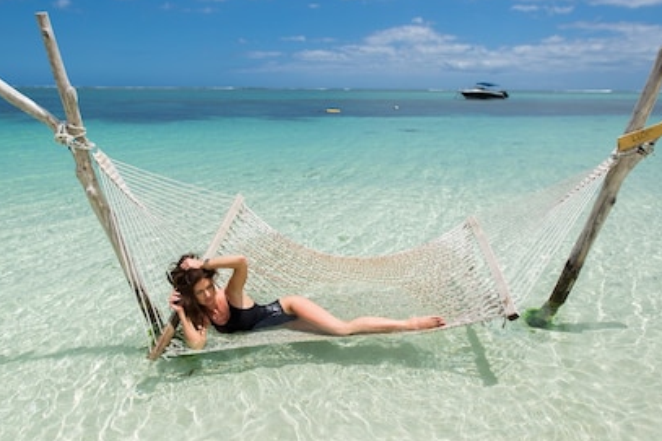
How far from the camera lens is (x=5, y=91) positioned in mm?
2786

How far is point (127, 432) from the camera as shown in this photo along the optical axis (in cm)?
280

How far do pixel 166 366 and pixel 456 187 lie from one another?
695 centimetres

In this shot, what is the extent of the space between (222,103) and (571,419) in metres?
45.1

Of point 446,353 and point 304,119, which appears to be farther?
point 304,119

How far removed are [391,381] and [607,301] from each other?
234 centimetres

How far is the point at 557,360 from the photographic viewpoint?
11.4 ft

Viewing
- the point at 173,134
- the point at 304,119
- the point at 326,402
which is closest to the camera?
the point at 326,402

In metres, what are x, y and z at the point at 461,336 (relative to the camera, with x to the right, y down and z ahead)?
(1.00, 0.90, 3.83)

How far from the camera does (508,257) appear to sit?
529 centimetres

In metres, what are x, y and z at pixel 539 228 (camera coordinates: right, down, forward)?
(1.55, 0.07, 3.74)

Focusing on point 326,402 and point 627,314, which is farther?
point 627,314

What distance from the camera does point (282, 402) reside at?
306cm

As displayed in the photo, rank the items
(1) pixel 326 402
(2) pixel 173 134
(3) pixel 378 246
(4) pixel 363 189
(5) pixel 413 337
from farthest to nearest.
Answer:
(2) pixel 173 134
(4) pixel 363 189
(3) pixel 378 246
(5) pixel 413 337
(1) pixel 326 402

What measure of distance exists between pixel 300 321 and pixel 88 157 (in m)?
1.73

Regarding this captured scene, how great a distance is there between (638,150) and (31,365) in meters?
4.42

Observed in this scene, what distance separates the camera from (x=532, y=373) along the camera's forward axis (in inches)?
132

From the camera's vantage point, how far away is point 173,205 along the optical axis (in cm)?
778

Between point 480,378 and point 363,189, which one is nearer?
point 480,378

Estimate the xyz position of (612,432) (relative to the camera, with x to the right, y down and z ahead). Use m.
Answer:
(1.58, 1.19, 2.78)

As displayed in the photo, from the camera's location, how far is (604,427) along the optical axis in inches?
111

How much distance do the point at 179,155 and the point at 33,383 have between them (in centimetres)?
1039

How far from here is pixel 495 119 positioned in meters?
26.6
